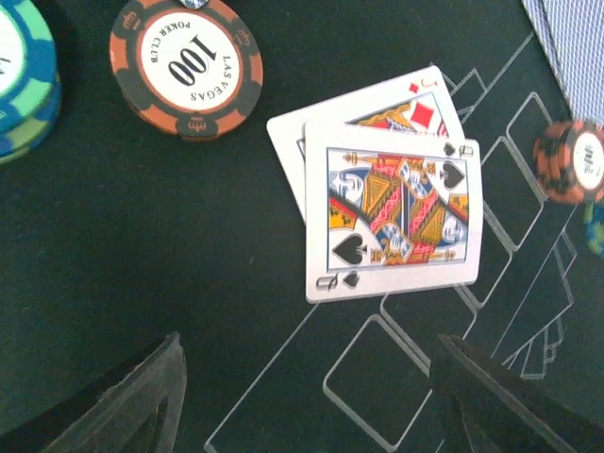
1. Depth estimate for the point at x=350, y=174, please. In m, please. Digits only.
0.132
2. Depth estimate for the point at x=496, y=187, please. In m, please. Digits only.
0.170
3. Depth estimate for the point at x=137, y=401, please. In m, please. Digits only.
0.070
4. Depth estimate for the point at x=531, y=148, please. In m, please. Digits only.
0.182
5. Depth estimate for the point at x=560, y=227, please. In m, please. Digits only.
0.191
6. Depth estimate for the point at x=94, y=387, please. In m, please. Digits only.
0.065
